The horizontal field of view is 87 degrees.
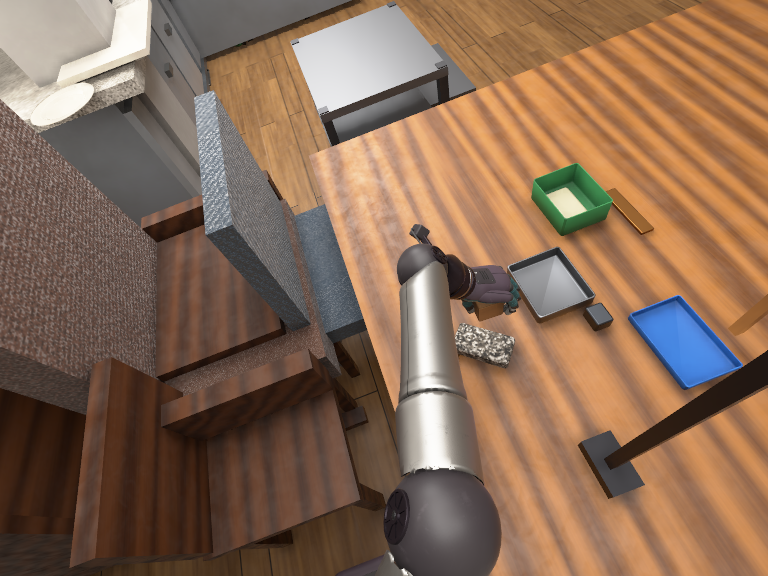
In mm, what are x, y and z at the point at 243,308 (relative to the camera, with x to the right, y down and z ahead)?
(-441, 64, 1268)

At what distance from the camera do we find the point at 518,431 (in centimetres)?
83.2

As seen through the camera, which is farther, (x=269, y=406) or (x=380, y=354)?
(x=269, y=406)

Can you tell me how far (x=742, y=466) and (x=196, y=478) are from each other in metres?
1.24

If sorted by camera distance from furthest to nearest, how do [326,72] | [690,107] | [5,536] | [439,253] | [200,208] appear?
[326,72] > [200,208] > [690,107] > [5,536] > [439,253]

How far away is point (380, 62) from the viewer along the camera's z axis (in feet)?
5.37

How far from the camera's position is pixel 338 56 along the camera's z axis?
1.73 meters

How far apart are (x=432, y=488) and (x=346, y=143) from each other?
1.30 metres

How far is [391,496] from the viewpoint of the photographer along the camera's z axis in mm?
356

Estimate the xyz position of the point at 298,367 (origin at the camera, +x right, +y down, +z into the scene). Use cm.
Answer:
(-22.3, 20.7, 105.5)

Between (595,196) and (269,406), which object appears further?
(269,406)

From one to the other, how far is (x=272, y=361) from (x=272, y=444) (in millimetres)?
239

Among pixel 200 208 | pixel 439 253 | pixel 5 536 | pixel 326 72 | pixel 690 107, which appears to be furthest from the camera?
pixel 326 72

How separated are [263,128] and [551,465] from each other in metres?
2.80

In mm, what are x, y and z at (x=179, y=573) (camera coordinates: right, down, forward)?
(-747, 1043, 1477)

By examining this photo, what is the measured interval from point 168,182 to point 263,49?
2070 mm

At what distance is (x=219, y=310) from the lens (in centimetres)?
128.4

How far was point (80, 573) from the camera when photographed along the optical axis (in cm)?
146.7

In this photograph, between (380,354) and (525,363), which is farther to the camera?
(380,354)

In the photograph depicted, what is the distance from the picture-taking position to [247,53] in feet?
11.47

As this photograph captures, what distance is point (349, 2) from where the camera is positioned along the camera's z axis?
361.5 cm

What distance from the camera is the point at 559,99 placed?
4.369 feet

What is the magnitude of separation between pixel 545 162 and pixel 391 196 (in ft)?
1.53
